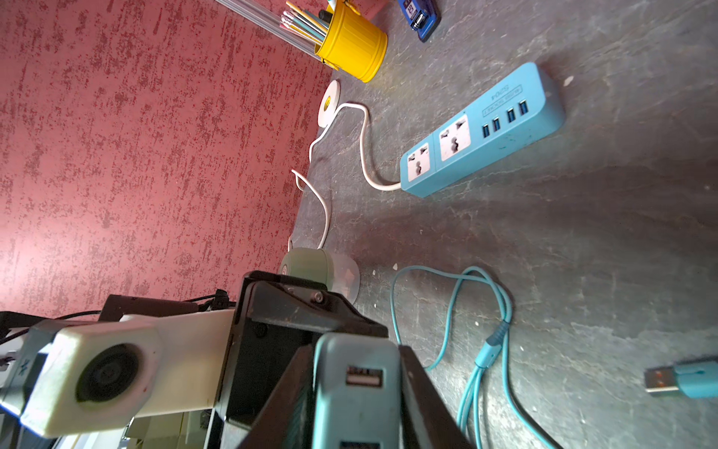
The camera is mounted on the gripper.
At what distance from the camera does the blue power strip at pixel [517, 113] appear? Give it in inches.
approx. 7.9 in

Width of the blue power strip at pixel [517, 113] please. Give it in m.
approx. 0.057 m

